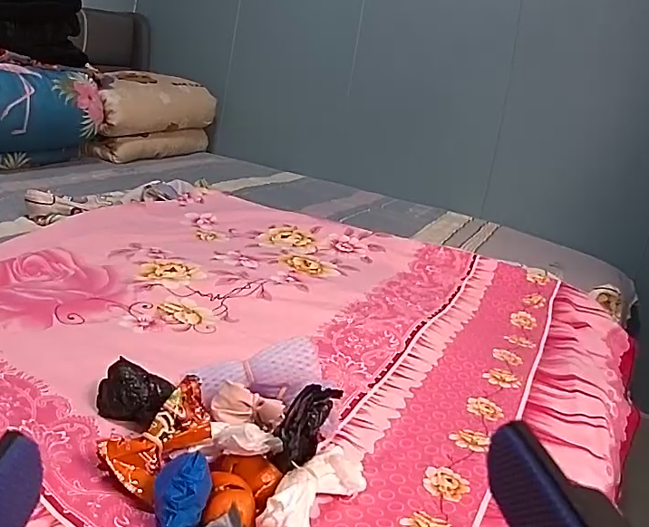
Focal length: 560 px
depth check: the point at column 498, row 283 beyond the point at column 198, row 506? (Y/N)
Y
Compared with the point at column 622, row 268, is the point at column 373, row 455 farther from the camera? (Y/N)
N
The point at column 349, row 184: how much farther than the point at column 132, row 204?
Close to 913 millimeters.
